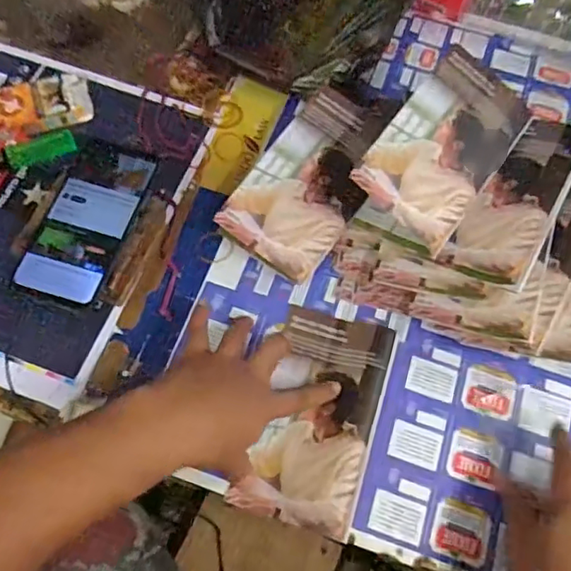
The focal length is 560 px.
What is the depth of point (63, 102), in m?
0.572
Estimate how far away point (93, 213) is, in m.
0.478
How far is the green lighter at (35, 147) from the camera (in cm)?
55.8
